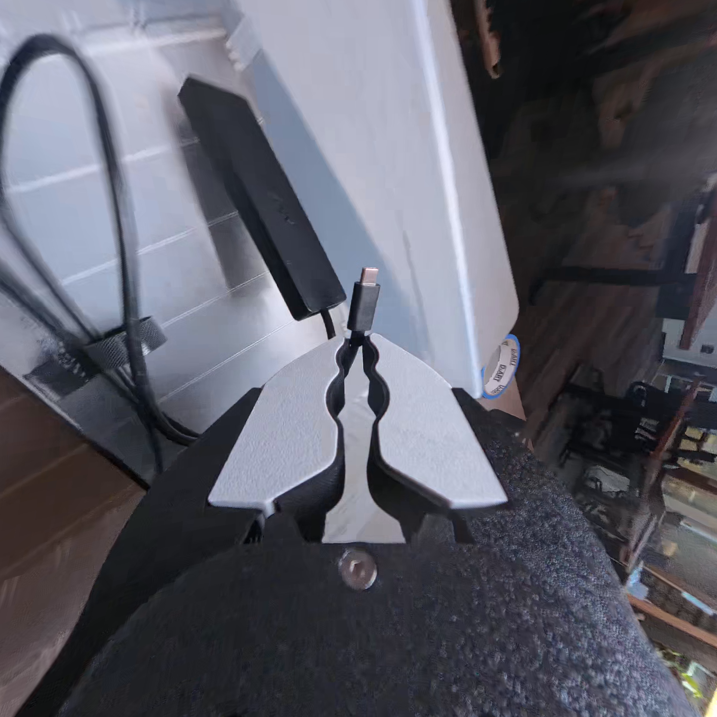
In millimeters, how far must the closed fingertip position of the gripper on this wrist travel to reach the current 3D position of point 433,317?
46

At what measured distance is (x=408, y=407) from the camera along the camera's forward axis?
0.289 ft

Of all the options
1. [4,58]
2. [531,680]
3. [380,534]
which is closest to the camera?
[531,680]

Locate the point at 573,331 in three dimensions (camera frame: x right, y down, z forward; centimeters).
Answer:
(178.7, -22.2, 249.7)

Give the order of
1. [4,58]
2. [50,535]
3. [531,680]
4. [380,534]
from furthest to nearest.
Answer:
[380,534], [50,535], [4,58], [531,680]

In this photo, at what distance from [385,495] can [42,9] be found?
8.24 inches

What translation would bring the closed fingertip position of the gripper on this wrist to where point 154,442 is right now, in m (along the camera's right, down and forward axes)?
(-0.113, 0.055, 0.023)

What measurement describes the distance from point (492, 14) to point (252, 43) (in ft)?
4.718

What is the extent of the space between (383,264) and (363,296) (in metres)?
0.057

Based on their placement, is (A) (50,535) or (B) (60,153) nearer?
(B) (60,153)

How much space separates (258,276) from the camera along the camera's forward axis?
7.21 inches

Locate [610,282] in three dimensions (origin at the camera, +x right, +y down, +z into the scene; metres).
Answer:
(1.442, -0.437, 1.719)

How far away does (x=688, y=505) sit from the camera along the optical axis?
387.8cm

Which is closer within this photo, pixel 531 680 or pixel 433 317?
pixel 531 680

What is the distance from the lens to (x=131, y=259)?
145 mm

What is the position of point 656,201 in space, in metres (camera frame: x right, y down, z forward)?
(1.306, -0.689, 1.319)

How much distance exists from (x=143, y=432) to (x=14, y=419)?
0.049 meters

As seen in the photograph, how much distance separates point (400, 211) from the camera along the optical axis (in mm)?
138

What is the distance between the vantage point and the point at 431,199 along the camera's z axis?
4.82 inches

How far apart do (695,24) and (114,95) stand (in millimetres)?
1527

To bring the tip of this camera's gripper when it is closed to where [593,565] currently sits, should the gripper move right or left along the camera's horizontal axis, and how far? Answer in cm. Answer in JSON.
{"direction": "right", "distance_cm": 4.2}

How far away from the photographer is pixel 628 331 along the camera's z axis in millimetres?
3402

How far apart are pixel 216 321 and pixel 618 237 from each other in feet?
10.828

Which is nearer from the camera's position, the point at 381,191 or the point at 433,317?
the point at 381,191

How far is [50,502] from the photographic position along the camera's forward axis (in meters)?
0.148

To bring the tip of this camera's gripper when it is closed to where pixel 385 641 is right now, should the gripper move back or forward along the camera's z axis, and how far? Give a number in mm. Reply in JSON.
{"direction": "back", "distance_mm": 102}

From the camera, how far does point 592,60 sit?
1.130 m
